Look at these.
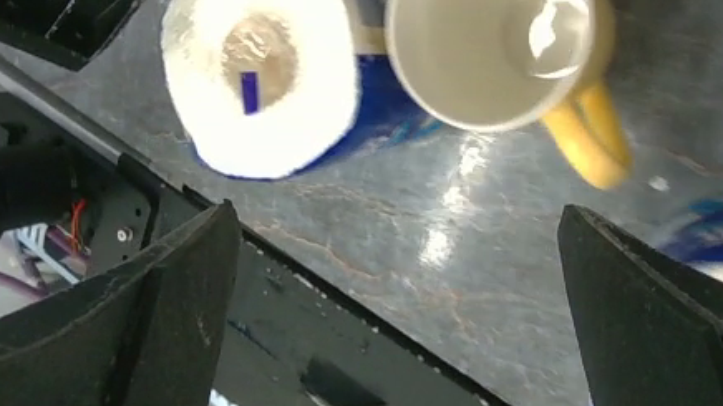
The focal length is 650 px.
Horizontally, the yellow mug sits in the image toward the right.
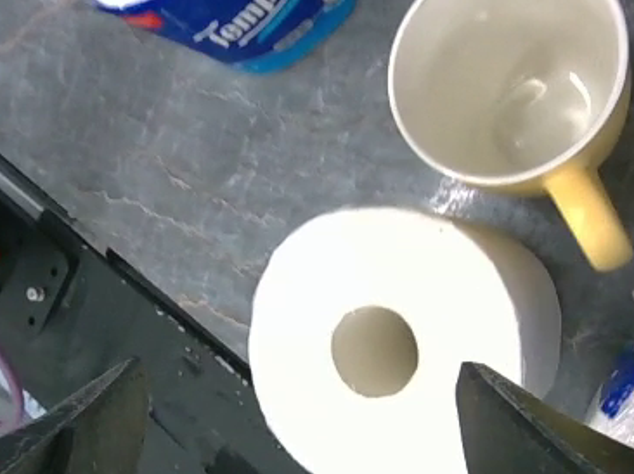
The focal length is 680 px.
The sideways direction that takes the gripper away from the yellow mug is left.
